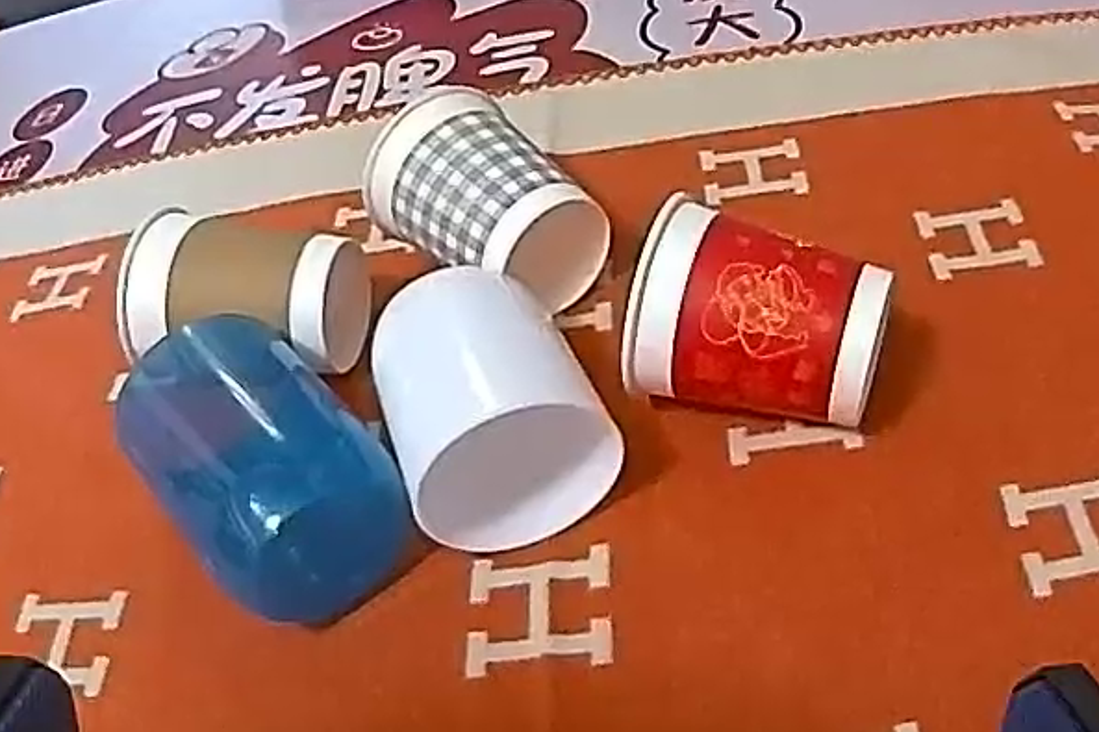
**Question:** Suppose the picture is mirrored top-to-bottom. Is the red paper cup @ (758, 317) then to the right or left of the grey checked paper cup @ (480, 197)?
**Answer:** right

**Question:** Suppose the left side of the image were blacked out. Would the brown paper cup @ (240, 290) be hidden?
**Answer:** yes

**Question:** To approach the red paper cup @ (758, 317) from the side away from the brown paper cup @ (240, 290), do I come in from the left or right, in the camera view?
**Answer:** right

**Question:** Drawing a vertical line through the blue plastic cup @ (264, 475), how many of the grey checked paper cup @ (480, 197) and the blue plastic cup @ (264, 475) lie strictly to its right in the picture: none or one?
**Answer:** one

